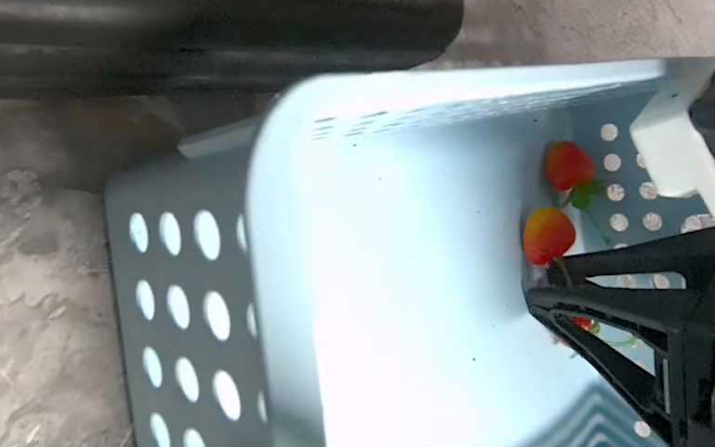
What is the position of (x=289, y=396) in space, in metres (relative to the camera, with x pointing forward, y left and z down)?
(0.106, 0.012, 0.028)

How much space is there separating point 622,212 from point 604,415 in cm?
10.6

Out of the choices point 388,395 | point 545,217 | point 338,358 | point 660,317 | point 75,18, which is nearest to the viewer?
point 75,18

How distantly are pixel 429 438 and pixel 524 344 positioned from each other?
3.16 inches

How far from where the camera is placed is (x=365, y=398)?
0.230 meters

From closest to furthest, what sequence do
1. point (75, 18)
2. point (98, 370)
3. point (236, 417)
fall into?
point (75, 18) → point (236, 417) → point (98, 370)

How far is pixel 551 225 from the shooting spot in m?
0.316

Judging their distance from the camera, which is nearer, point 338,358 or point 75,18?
point 75,18

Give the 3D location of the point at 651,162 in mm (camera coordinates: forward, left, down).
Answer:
(243, -108, -22)

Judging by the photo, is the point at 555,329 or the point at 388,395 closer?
the point at 388,395

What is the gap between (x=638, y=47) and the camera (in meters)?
0.441

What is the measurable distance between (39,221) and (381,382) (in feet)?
0.452

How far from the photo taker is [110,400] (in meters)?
0.158

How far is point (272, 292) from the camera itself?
0.103 metres

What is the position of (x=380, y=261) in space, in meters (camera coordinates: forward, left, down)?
(0.237, -0.007, 0.013)

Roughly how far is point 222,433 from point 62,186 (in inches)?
2.83

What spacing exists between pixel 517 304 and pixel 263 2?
22.8cm

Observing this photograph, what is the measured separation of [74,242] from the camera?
15.1 centimetres

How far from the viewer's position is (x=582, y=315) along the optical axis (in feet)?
0.951

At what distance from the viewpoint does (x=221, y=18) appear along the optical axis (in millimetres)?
112

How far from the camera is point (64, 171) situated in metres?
0.150

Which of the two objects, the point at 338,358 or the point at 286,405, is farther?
the point at 338,358

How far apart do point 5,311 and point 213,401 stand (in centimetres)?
5.7
